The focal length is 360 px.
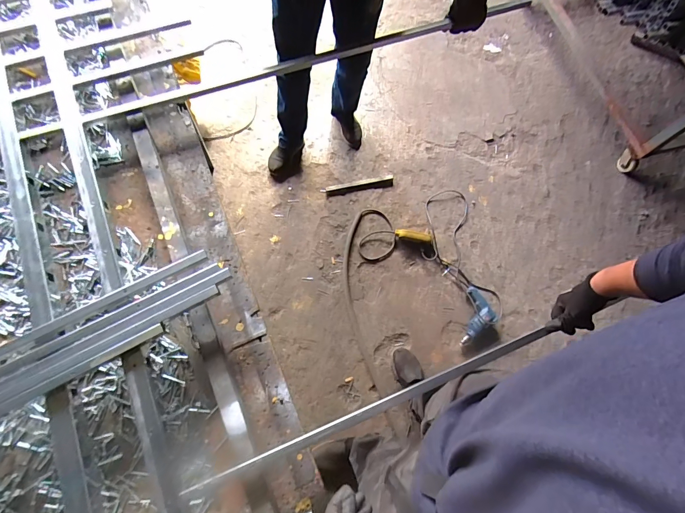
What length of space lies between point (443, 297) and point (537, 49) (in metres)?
1.796

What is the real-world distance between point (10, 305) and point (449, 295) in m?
1.454

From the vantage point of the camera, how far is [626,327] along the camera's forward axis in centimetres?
30.0

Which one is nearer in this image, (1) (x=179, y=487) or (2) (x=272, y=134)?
(1) (x=179, y=487)

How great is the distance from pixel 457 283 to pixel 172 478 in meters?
1.299

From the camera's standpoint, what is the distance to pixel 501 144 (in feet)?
6.250

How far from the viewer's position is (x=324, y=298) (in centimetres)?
154.6

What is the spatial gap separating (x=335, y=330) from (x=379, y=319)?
0.198 metres

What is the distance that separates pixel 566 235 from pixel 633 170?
598mm

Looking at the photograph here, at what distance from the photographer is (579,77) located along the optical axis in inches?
86.33

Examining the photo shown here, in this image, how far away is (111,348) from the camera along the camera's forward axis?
68.1 cm

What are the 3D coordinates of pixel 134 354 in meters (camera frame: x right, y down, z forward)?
(-0.409, 0.193, 0.699)

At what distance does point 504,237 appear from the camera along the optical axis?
1.697 metres

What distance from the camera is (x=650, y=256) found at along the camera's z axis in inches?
22.23

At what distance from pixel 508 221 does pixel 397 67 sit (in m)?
1.092

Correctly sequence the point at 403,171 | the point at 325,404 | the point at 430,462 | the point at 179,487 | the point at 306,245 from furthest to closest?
1. the point at 403,171
2. the point at 306,245
3. the point at 325,404
4. the point at 179,487
5. the point at 430,462

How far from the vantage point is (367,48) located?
103.4 cm

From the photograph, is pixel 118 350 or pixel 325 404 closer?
pixel 118 350

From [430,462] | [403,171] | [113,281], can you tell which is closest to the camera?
[430,462]

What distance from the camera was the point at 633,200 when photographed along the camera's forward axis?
183.2cm

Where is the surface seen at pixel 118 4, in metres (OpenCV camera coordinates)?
(-0.715, -0.805, 1.136)

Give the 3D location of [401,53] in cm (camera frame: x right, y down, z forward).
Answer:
(34.6, -118.7, 207.7)

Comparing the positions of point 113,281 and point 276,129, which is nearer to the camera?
point 113,281
